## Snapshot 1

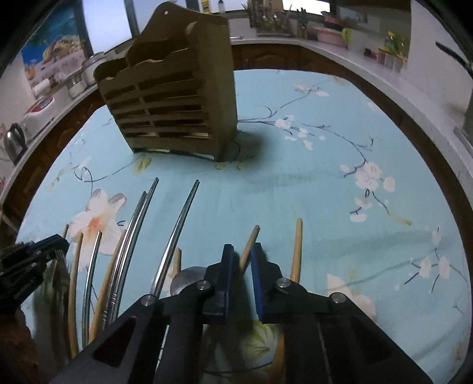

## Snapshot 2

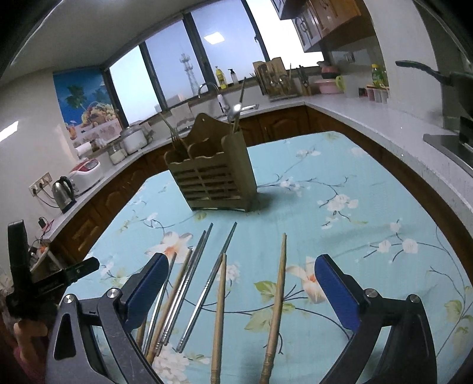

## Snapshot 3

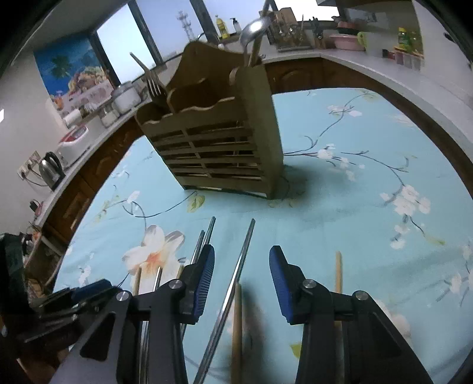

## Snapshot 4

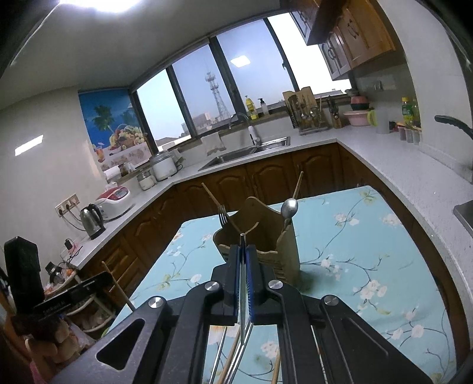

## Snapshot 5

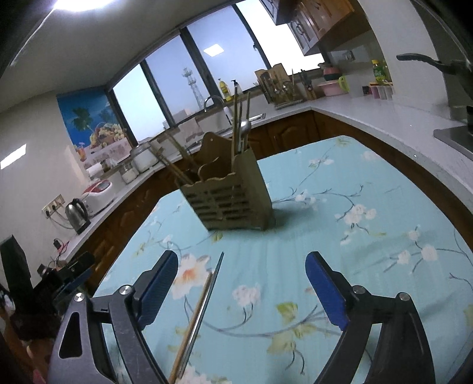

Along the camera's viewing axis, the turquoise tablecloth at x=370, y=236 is 8.0 inches out.
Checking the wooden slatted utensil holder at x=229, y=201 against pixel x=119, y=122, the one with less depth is the wooden slatted utensil holder at x=229, y=201.
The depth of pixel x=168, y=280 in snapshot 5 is 3.6 inches.
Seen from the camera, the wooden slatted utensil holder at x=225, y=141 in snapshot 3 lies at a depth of 6.6 inches.
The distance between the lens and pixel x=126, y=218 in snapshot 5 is 45.3 inches.
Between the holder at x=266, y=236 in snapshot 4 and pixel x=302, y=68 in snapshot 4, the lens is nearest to the holder at x=266, y=236 in snapshot 4.
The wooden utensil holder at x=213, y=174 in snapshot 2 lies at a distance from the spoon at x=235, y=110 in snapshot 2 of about 4.5 inches.
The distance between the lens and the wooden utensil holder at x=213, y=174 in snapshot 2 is 12.3 inches.
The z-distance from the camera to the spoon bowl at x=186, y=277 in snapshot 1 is 4.6 inches.
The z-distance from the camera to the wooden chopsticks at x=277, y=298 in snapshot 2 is 7.1 inches.
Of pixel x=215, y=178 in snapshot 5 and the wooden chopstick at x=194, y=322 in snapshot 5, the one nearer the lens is the wooden chopstick at x=194, y=322 in snapshot 5.
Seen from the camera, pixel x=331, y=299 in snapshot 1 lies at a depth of 2.7 inches.
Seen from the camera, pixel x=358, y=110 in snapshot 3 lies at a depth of 10.9 inches.
